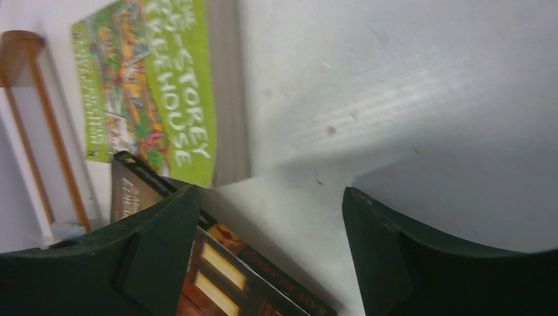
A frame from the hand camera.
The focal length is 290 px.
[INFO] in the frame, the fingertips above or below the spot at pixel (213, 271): above
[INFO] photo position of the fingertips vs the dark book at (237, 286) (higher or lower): higher
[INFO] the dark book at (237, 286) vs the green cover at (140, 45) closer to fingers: the dark book
